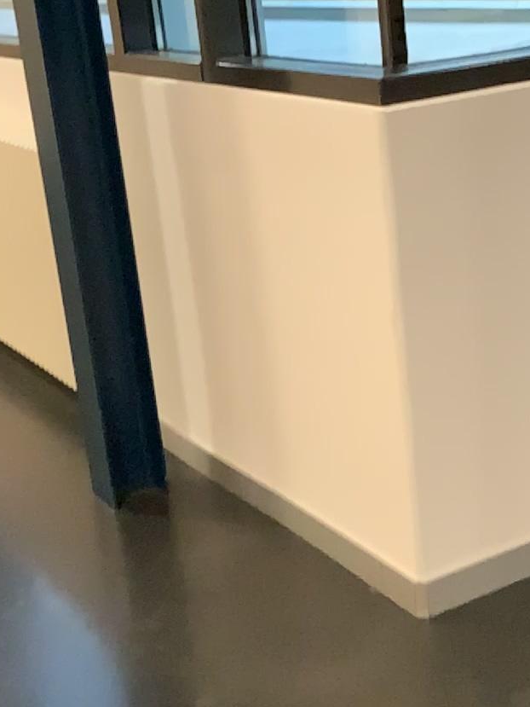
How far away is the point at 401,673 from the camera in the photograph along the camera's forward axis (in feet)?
8.65

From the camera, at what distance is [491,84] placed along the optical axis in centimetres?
260

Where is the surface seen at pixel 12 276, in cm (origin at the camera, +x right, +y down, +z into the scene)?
(-78, -24, 430)

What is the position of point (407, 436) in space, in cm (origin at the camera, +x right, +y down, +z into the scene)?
(28, 16, 267)

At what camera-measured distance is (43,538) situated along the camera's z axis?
136 inches

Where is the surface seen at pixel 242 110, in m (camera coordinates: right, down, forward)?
(-0.05, -0.53, 2.97)

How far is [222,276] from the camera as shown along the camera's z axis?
3.30m

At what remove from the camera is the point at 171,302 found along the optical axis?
11.6 ft

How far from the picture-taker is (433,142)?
2.57m

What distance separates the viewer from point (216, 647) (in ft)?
9.26

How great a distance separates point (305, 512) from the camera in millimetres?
3212

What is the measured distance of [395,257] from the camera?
2.57 metres
